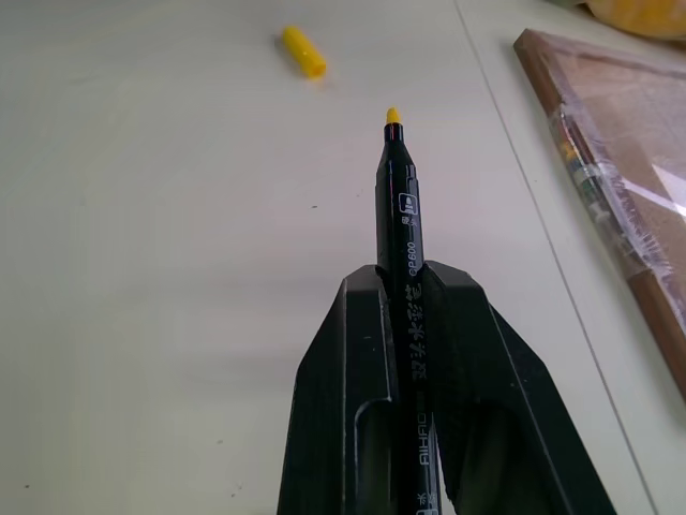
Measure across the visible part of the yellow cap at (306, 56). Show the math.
Actual size ~ 3.4 cm
Edge pixels: (285, 28), (321, 75)
Size in pixels = sqrt((321 - 285)**2 + (75 - 28)**2) = 59 px
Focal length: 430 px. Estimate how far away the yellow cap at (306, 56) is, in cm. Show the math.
Depth = focal length * actual size / size in pixels = 430 * 3.4 / 59 = 24.8 cm
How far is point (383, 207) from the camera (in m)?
0.101
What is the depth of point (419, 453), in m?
0.077
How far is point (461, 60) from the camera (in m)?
0.311
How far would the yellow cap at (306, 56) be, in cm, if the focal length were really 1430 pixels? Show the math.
Depth = focal length * actual size / size in pixels = 1430 * 3.4 / 59 = 82.4 cm
